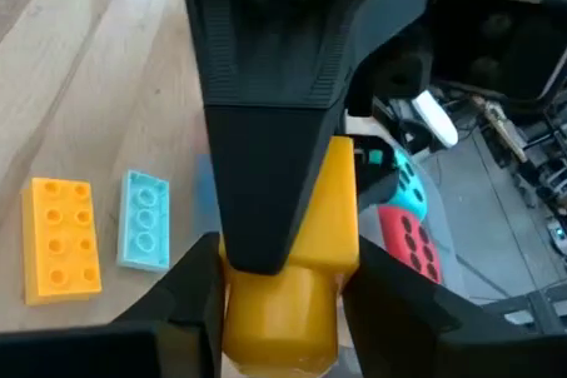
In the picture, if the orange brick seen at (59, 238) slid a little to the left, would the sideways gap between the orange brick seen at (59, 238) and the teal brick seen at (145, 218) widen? Yes
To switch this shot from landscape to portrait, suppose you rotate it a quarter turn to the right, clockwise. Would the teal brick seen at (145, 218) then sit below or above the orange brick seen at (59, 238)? Below
